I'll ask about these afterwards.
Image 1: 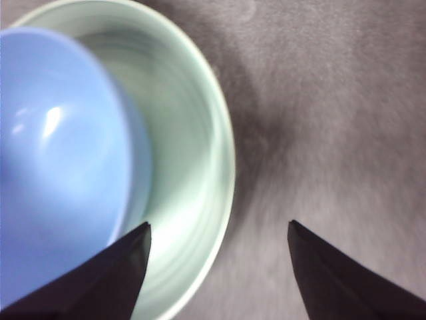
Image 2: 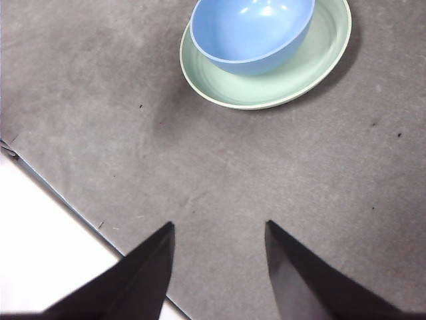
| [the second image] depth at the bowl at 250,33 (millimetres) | 375 |
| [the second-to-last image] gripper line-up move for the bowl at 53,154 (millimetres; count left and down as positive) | (113, -1) |
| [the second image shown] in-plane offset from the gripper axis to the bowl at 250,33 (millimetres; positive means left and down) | (-39, -82) |
